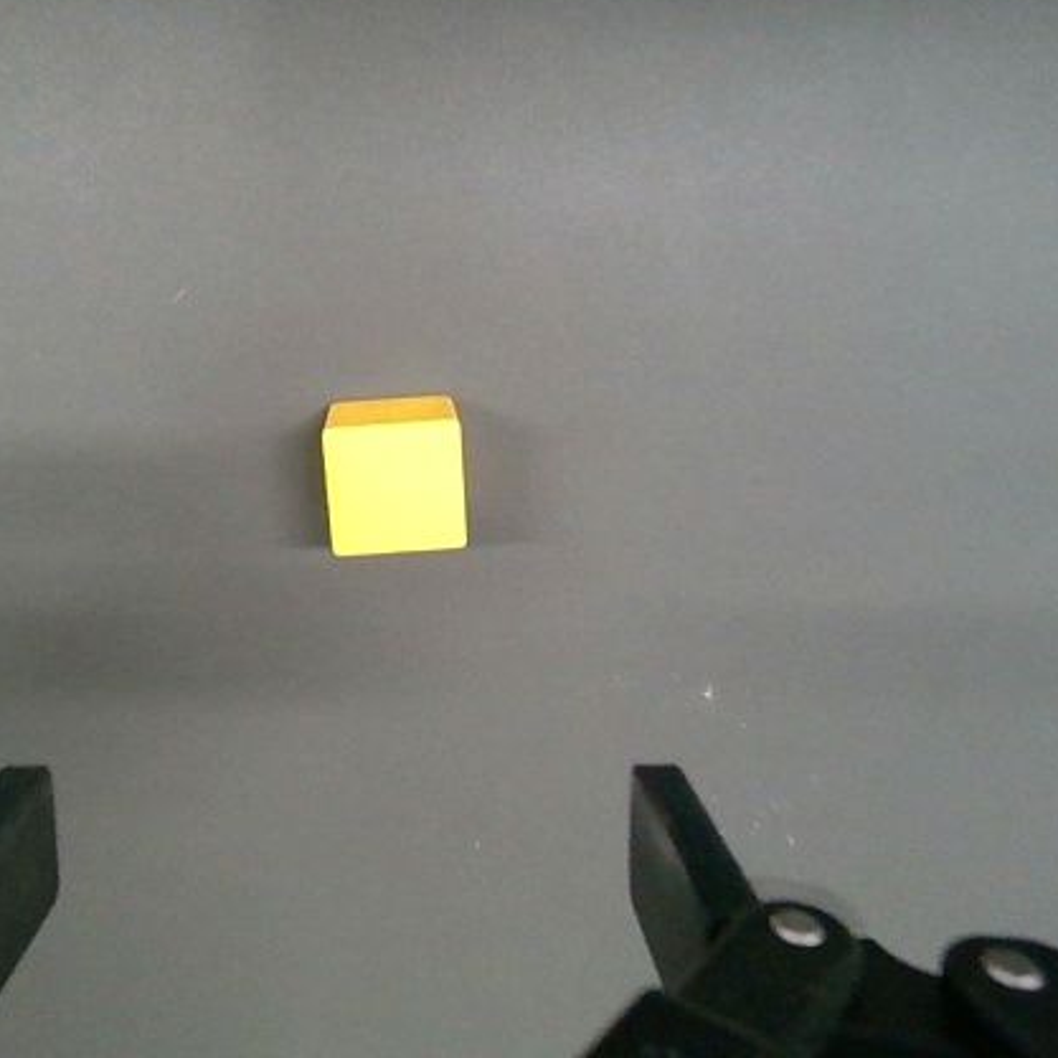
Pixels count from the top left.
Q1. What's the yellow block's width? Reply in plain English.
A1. 51 millimeters, roughly.

